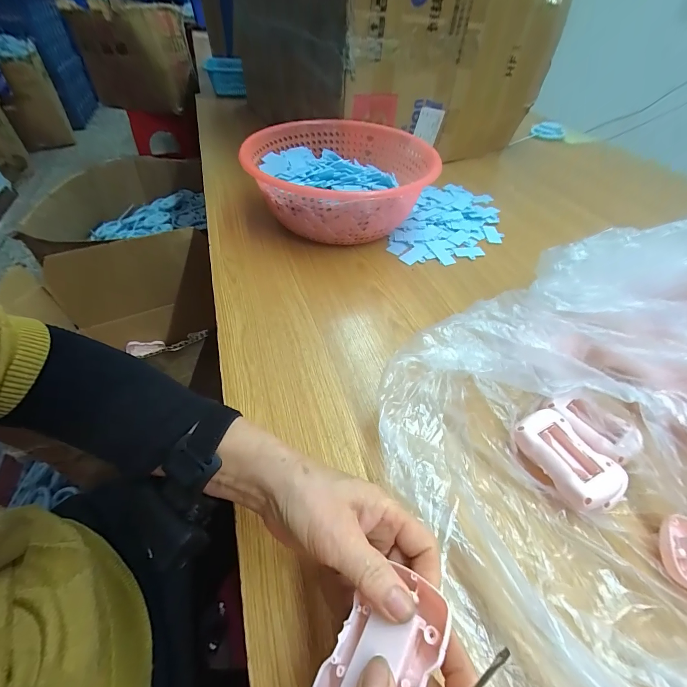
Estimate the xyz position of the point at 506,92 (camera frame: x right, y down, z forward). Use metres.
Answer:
(0.408, -0.629, 0.803)

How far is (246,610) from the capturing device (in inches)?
9.04

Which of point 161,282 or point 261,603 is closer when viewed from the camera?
point 261,603

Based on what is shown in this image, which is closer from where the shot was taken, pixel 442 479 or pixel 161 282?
pixel 442 479

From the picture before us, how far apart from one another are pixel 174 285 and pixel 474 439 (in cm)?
84.8

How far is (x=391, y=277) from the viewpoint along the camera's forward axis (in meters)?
0.510

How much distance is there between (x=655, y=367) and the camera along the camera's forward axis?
12.65 inches

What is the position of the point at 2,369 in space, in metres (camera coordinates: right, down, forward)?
(-0.225, 0.017, 0.211)

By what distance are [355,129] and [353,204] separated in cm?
33.3

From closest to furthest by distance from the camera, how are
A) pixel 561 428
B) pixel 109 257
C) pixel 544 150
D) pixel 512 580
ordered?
pixel 512 580 < pixel 561 428 < pixel 109 257 < pixel 544 150

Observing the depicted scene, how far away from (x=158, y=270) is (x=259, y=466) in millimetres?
811

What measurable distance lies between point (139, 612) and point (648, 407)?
0.508m

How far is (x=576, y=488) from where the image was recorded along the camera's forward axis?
271 mm

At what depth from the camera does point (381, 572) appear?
0.182 metres

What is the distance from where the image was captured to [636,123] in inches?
66.17

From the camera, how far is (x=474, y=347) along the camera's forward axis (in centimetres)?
31.1

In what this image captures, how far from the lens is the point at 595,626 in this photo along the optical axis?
0.753 feet

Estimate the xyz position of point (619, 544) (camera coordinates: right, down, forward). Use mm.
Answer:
(234, 171, 272)

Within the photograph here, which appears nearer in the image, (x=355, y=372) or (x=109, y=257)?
(x=355, y=372)

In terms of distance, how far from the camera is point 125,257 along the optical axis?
2.712ft

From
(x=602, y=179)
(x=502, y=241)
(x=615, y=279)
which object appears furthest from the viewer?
(x=602, y=179)

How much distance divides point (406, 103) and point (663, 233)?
26.25 inches

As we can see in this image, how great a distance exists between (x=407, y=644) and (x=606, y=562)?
199 mm
